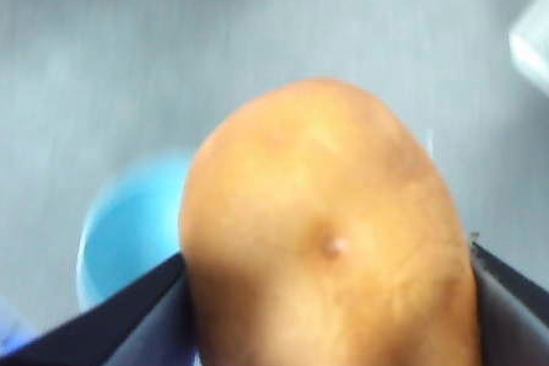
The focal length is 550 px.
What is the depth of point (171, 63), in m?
0.40
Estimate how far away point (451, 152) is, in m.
0.39
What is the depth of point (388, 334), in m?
0.09
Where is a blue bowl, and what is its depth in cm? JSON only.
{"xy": [129, 235], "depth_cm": 35.5}
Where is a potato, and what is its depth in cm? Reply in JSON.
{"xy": [326, 252], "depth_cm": 9.4}
